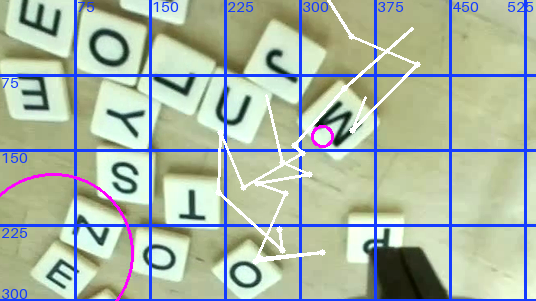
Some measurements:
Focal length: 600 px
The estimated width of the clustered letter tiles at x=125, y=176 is 0.02 metres.
